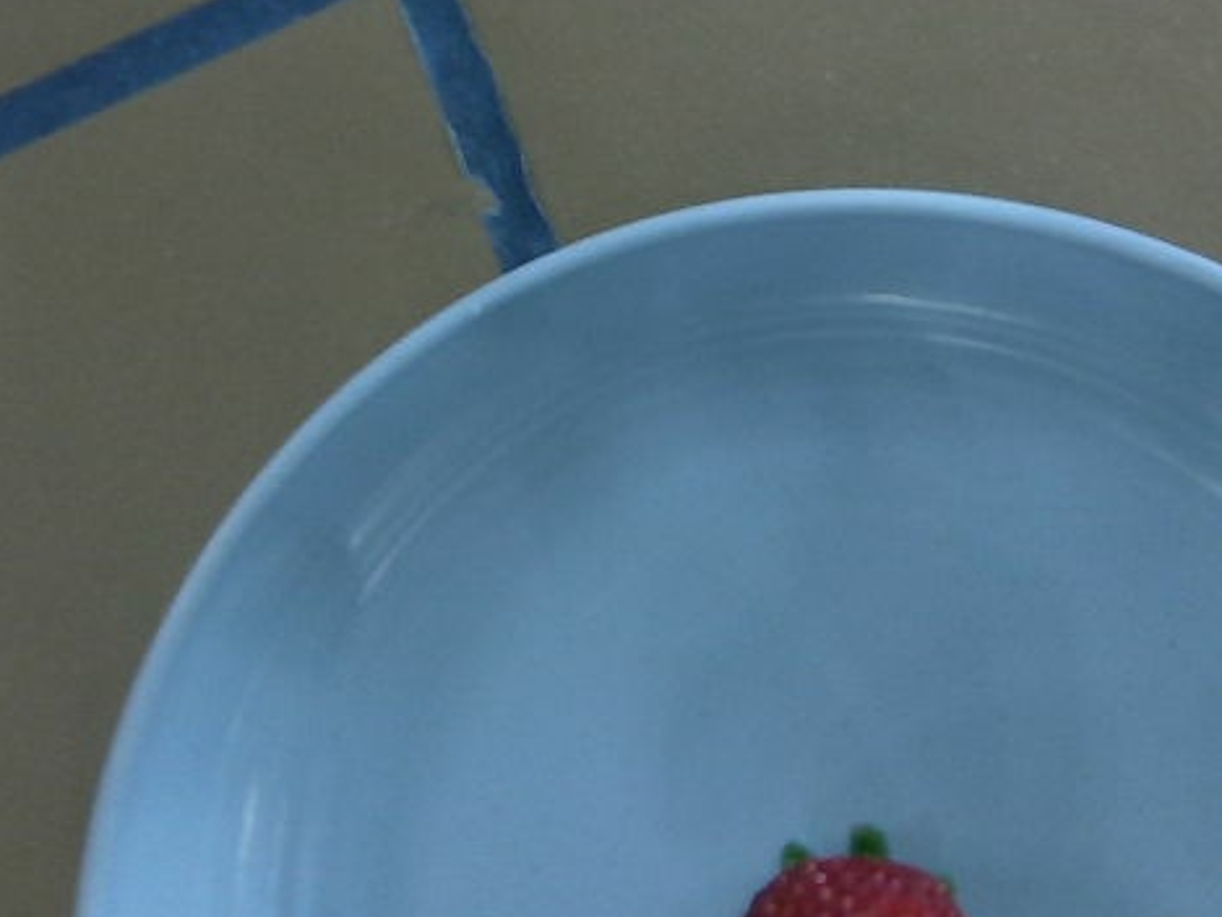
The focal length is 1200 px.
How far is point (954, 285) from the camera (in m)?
0.156
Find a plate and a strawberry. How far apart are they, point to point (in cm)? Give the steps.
Plate: pixel (975, 527), depth ≈ 16.3 cm
Strawberry: pixel (848, 900), depth ≈ 15.3 cm
Difference across the image ≈ 4.9 cm
Depth difference = 16.3 - 15.3 = 1.0 cm
Distance = sqrt(difference across the image^2 + depth difference^2) = sqrt(4.9^2 + 1.0^2) = 5.0 cm
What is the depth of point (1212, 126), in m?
0.169
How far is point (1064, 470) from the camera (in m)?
0.162
